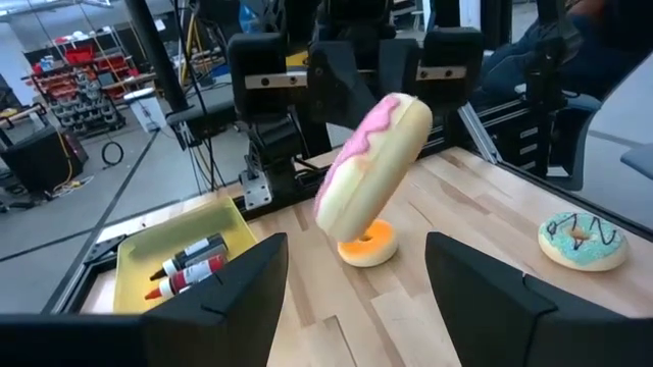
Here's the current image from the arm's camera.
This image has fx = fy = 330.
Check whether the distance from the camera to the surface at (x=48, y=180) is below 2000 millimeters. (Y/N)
N.
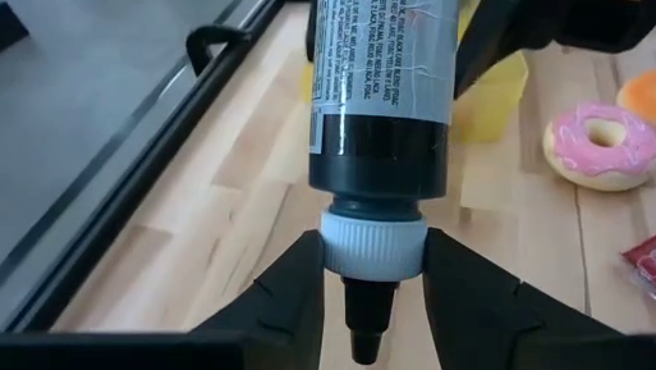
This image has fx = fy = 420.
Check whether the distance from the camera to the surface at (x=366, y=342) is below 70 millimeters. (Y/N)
N.
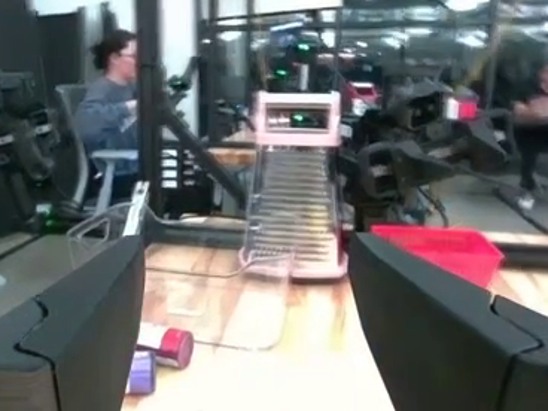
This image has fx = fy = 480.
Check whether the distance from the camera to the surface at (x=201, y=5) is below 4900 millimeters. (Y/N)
Y.
